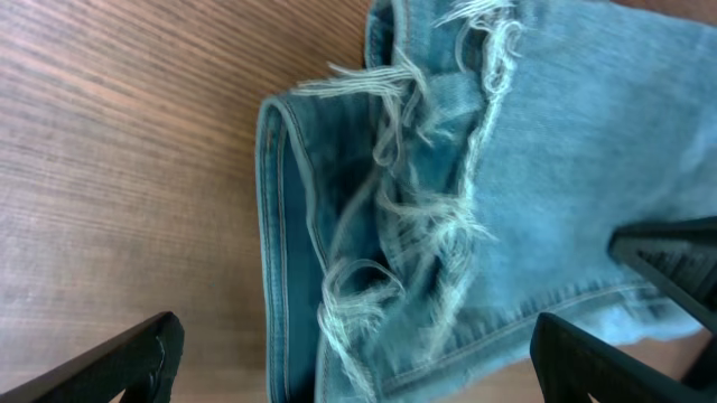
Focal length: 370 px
- How far does the camera sit from the surface at (x=306, y=102)?
- ~132 millimetres
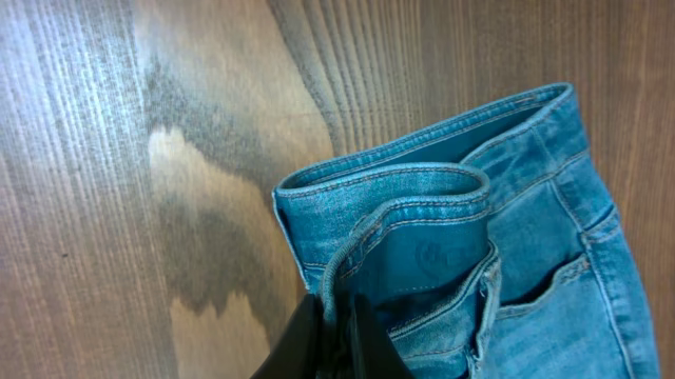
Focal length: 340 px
- How far does the camera sit from the surface at (x=151, y=343)?
- ~196 millimetres
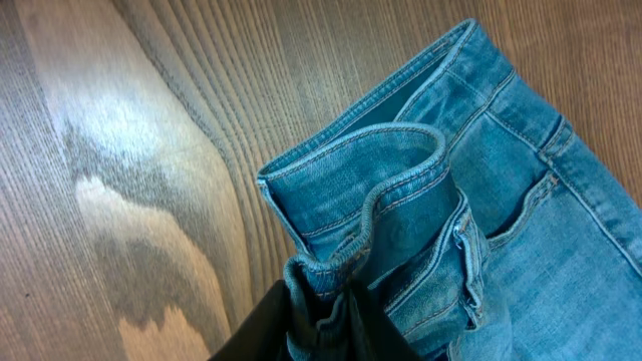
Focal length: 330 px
- How far does the camera sit from the surface at (x=39, y=39)?
- ~195 millimetres
